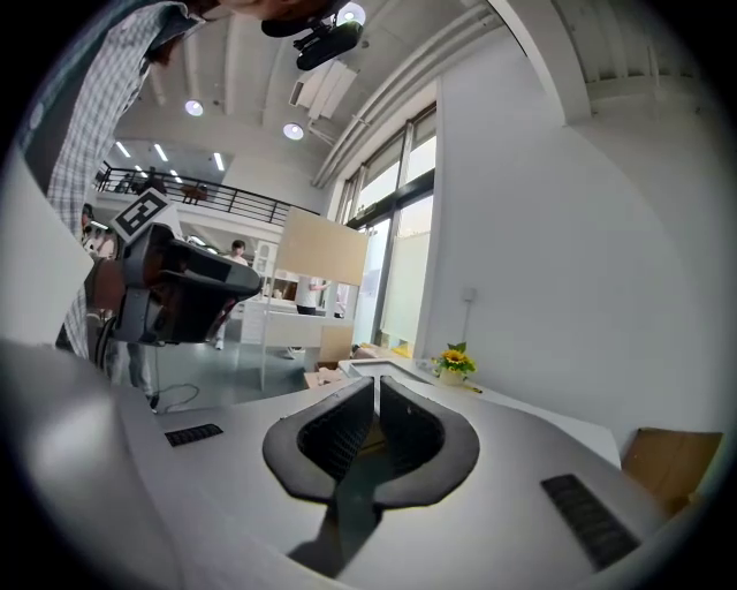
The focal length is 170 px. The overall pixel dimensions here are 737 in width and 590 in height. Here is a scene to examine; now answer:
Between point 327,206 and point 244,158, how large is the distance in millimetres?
3245

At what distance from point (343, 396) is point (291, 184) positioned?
6.572 meters

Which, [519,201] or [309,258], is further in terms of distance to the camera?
[309,258]

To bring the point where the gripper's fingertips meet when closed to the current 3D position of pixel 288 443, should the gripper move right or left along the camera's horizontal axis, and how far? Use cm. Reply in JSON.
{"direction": "left", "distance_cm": 2.5}

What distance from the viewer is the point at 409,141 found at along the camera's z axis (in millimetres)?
2439

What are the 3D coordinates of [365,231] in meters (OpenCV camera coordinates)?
(-0.171, -1.148, 3.094)

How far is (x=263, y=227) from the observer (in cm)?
444.4

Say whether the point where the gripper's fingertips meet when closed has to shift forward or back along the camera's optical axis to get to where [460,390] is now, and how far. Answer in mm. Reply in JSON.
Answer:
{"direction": "forward", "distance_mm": 593}

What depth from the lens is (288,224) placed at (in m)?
1.536

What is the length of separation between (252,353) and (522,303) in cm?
319.7

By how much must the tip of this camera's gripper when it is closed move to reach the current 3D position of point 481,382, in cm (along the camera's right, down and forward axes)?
(61.4, 45.1, 72.9)

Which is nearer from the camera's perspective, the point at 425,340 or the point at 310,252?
the point at 425,340

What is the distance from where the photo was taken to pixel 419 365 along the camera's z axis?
95.5cm

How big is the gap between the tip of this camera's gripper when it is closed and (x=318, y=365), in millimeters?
1807

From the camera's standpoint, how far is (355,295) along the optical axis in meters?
2.104

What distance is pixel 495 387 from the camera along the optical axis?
0.762 m

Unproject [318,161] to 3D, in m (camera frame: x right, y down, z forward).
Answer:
(-2.021, -4.703, 5.198)

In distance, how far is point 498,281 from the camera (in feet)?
2.883

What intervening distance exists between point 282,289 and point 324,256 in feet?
6.884

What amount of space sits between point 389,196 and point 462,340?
7.507ft

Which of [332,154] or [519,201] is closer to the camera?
[519,201]

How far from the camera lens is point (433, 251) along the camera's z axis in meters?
1.302

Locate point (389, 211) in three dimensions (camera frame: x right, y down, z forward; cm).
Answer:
(22.2, -122.6, 245.6)

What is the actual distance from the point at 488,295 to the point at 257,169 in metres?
6.641

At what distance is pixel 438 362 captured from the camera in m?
0.820

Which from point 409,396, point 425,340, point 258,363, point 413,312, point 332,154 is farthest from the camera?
point 332,154

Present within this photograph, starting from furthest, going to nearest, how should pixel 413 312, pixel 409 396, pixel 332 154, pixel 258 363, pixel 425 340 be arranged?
pixel 332 154 → pixel 258 363 → pixel 413 312 → pixel 425 340 → pixel 409 396
